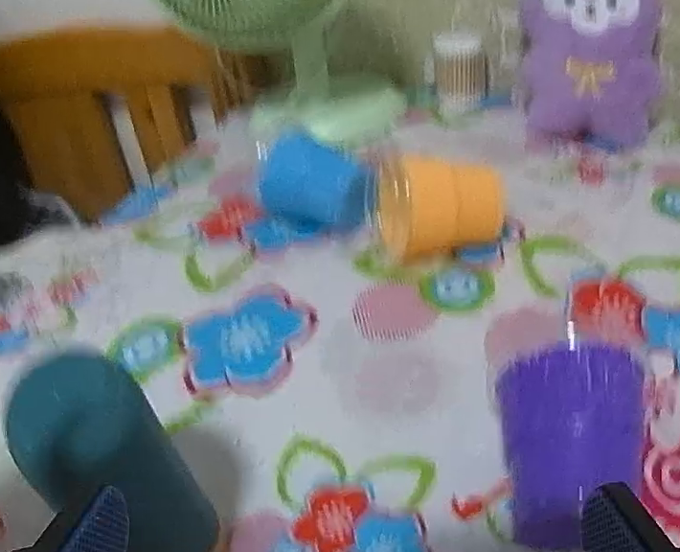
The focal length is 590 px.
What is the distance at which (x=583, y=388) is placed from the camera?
0.215 m

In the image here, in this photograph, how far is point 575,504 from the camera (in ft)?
0.627

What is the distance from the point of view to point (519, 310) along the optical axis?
1.150 ft

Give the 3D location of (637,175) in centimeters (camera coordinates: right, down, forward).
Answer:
(26.0, -9.3, 46.9)

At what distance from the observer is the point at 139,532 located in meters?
0.195

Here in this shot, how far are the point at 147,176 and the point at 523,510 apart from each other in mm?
866

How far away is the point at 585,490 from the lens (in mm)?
193

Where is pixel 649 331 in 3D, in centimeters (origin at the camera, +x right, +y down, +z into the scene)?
(18.6, 3.0, 31.9)

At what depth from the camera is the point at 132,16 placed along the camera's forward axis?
763 millimetres

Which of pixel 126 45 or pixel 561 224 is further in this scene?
pixel 126 45

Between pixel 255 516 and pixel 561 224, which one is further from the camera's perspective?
pixel 561 224

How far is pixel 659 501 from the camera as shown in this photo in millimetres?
231

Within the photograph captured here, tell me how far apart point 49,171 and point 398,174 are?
86.1cm

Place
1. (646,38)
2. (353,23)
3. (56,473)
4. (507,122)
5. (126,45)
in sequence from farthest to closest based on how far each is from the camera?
(126,45)
(353,23)
(507,122)
(646,38)
(56,473)

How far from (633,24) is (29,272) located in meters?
0.720

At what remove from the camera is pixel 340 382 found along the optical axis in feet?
1.056

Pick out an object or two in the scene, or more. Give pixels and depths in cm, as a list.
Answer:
- purple cup [569,436]: 20.7 cm

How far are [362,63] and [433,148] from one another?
20.7 cm
